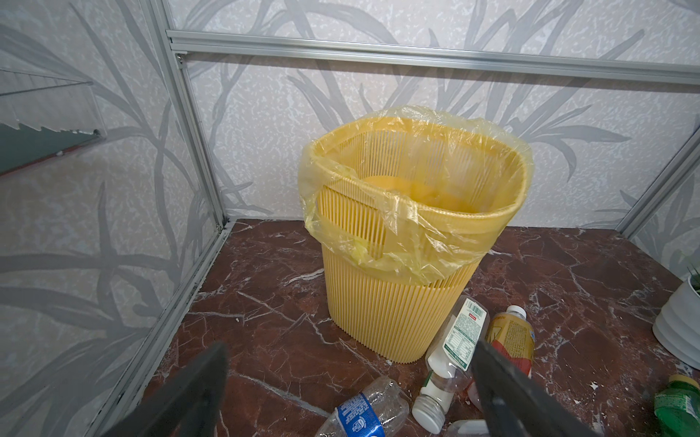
### The blue label on the left side of the tool? Return a boolean.
False

### How far in front of the end effector tip, along its axis, is the blue label, in inches? Tell me briefly.
Around 4.6 inches forward.

